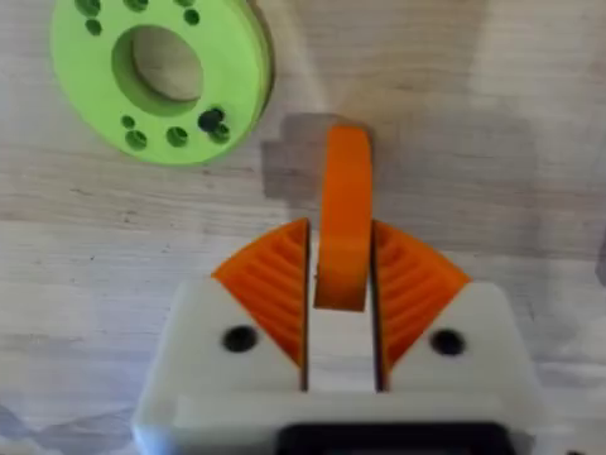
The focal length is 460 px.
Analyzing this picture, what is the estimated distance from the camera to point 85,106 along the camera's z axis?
208 millimetres

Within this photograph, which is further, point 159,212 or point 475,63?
point 159,212

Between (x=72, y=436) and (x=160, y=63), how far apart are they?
0.321 meters

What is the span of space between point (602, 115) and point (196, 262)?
22.9 cm

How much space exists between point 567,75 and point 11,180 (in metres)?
0.282

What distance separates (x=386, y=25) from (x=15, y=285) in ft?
0.867

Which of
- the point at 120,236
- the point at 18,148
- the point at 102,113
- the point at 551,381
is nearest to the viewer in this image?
the point at 102,113

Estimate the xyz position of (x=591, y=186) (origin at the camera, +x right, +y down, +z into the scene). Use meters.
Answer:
(0.151, -0.022, 0.231)

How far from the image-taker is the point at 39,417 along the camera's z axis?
14.75 inches

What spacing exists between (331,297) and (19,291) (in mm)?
224

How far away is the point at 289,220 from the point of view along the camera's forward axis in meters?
0.256

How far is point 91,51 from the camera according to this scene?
0.193 metres

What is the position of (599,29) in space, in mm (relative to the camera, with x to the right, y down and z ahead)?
(129, -86, 190)

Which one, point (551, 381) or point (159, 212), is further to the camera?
point (551, 381)

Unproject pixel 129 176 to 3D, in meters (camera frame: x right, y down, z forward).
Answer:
(-0.090, -0.027, 0.248)

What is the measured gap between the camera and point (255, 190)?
24.7cm

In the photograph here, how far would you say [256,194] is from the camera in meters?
0.249

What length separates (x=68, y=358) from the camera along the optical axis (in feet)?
1.092

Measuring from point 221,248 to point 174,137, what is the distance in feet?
0.254

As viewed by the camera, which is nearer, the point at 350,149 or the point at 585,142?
the point at 350,149

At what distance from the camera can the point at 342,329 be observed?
0.301 meters

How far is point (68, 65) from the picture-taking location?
0.649 ft

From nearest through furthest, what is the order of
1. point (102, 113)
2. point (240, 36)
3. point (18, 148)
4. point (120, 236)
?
point (240, 36) < point (102, 113) < point (18, 148) < point (120, 236)
